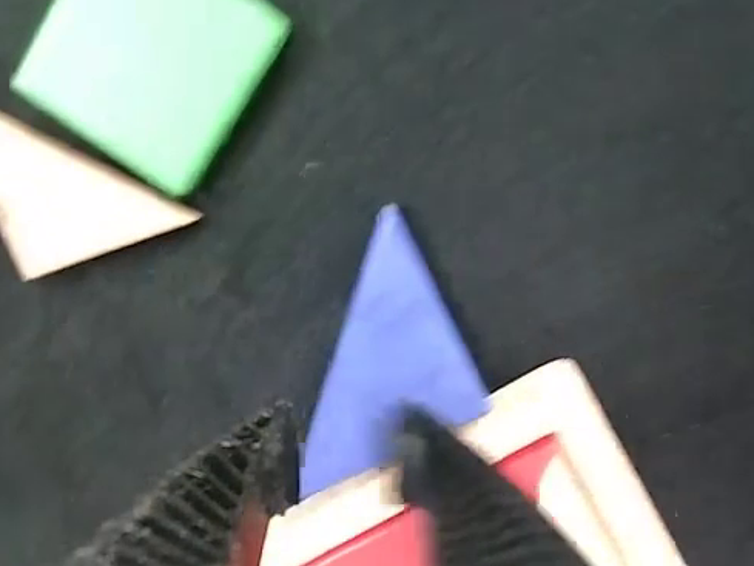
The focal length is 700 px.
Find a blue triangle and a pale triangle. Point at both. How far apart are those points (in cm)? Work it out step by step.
Blue triangle: pixel (401, 352), depth ≈ 14.8 cm
Pale triangle: pixel (62, 205), depth ≈ 13.5 cm
Difference across the image ≈ 7.2 cm
Depth difference = 14.8 − 13.5 = 1.3 cm
Total distance = √(difference across the image² + depth difference²) = √(7.2² + 1.3²) = 7.3 cm
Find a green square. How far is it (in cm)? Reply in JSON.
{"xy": [147, 62], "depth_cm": 12.3}
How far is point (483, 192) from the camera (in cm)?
13.9
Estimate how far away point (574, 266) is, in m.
0.144
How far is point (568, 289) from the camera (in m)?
0.146
